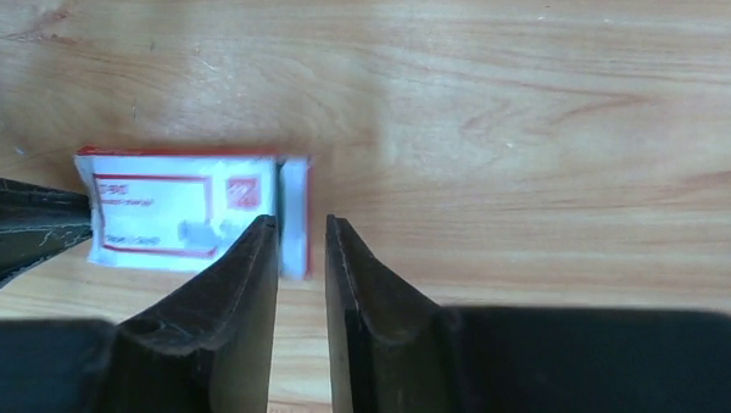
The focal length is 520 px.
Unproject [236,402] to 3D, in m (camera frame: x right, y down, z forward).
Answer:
(-0.019, 0.029, 0.076)

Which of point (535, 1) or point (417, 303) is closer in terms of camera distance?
point (417, 303)

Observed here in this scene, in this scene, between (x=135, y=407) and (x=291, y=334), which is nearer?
(x=135, y=407)

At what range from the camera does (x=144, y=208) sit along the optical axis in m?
0.16

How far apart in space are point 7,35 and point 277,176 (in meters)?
0.10

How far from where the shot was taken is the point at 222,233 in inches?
6.55

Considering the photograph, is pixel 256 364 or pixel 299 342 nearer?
pixel 256 364

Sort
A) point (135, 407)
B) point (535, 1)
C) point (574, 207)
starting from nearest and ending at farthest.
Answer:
1. point (135, 407)
2. point (535, 1)
3. point (574, 207)

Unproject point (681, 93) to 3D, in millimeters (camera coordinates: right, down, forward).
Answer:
(94, -34, 166)

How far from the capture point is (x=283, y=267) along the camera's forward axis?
177 millimetres

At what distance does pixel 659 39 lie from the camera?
0.528 feet

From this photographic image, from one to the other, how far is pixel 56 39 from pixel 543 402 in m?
0.18

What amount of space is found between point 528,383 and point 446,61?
0.460 feet

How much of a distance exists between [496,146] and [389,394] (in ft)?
0.43

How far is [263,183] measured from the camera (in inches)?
6.34

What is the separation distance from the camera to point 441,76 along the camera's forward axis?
16.3 cm

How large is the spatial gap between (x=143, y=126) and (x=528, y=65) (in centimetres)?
12.4

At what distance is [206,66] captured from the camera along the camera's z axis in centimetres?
16.0

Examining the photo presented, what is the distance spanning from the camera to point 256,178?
16.0cm

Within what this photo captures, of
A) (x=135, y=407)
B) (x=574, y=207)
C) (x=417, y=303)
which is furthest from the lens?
(x=574, y=207)

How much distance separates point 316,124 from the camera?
6.57 inches

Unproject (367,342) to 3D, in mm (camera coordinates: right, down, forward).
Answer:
(0, 16, 65)

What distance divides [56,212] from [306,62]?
3.55 inches
